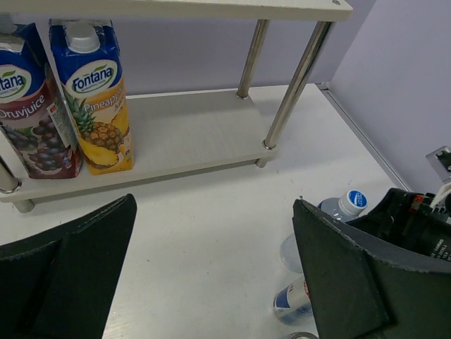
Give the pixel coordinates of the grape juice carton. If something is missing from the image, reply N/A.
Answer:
28,113
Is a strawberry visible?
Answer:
No.
